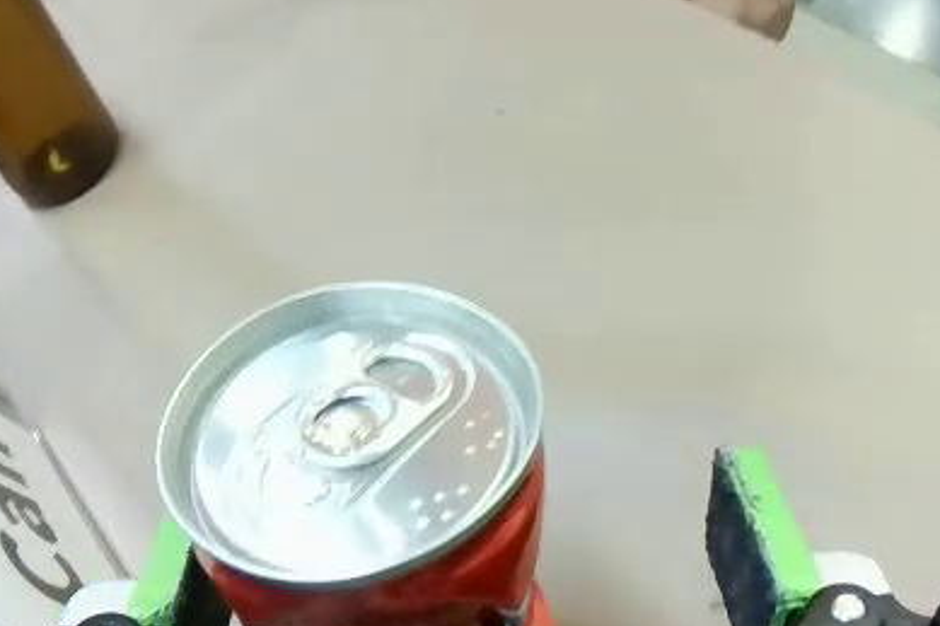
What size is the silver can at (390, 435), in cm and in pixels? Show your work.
Physical span ≈ 5.0 cm
Edges: (160, 435), (540, 435)
Span in the image = 540 − 160 = 380 px
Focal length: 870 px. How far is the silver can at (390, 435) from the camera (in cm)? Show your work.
Depth = focal length × physical span ÷ span in the image = 870 × 5.0 ÷ 380 = 11.4 cm
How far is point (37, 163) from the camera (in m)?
0.325
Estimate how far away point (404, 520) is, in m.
0.101
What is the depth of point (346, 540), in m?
0.100
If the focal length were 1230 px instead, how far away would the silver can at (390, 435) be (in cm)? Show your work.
Depth = focal length × physical span ÷ span in the image = 1230 × 5.0 ÷ 380 = 16.2 cm
